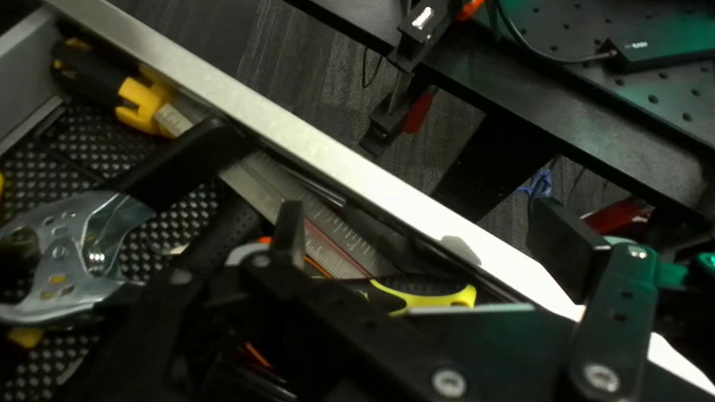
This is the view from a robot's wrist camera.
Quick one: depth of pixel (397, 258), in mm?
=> 269mm
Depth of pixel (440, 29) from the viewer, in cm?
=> 32.4cm
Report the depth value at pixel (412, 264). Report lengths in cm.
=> 26.8cm
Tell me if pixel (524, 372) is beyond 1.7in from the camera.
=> Yes
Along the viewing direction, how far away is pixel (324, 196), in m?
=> 0.278m
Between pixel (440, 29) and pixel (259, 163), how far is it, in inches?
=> 7.0in
